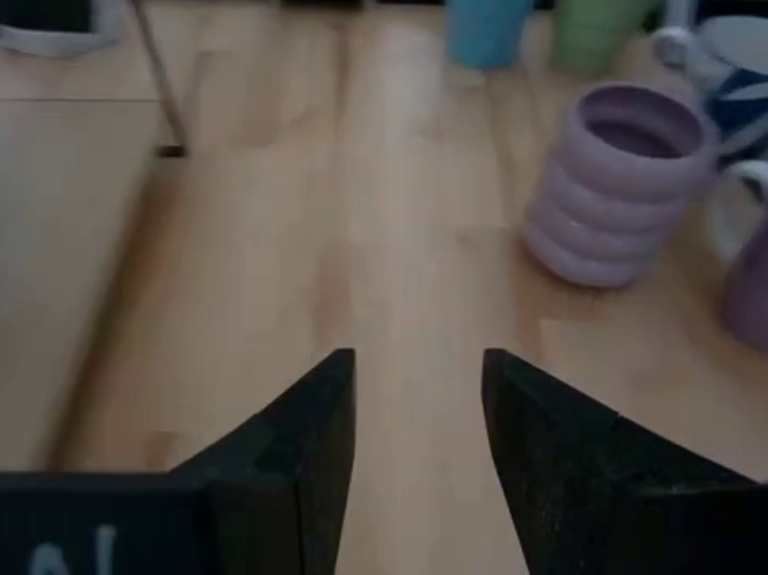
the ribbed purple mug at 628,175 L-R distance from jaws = Right: 12 centimeters.
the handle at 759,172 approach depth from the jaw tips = 22 centimeters.
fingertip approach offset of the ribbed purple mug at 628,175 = 19 centimeters.
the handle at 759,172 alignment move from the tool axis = Right: 21 centimeters; up: 1 centimeter.
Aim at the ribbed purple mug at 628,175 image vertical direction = Up.
